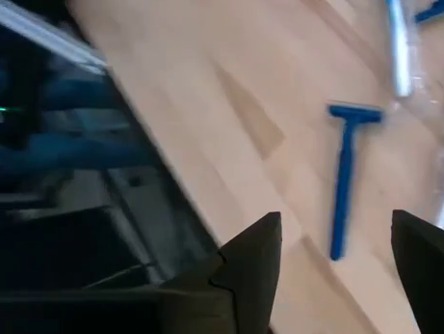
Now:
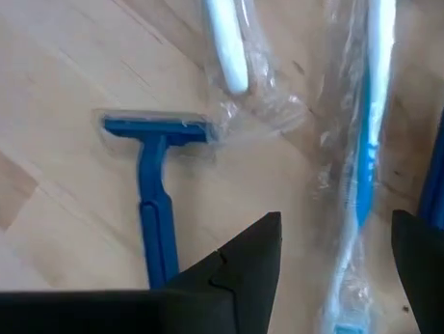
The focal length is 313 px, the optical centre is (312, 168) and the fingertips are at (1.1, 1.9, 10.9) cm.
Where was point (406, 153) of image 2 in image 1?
out of view
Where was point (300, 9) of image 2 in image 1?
out of view
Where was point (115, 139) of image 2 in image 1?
[331, 117]
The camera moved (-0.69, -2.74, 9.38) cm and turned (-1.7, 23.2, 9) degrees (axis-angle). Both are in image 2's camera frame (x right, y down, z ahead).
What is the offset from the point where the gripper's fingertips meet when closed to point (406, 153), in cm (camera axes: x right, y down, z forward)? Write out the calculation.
In image 1: out of view, so can't triangulate
Depth ≈ 11.7 cm
Right of the camera = (x − centre x) × depth ÷ focal length = (406 − 312) × 11.7 ÷ 313 = 3.5 cm
Down from the camera = (y − centre y) × depth ÷ focal length = (153 − 168) × 11.7 ÷ 313 = -0.6 cm
Offset = (right, down, depth) − fingertips = (3.5, -0.6, 11.7) − (1.1, 1.9, 10.9) = (2.4, -2.5, 0.8) cm
Would the fingertips close on that exact spot? no
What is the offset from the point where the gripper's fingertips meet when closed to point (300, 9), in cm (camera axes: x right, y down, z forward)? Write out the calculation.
In image 1: out of view, so can't triangulate
Depth ≈ 11.0 cm
Right of the camera = (x − centre x) × depth ÷ focal length = (300 − 312) × 11.0 ÷ 313 = -0.4 cm
Down from the camera = (y − centre y) × depth ÷ focal length = (9 − 168) × 11.0 ÷ 313 = -5.6 cm
Offset = (right, down, depth) − fingertips = (-0.4, -5.6, 11.0) − (1.1, 1.9, 10.9) = (-1.5, -7.5, 0.1) cm
Would the fingertips close on that exact spot? no
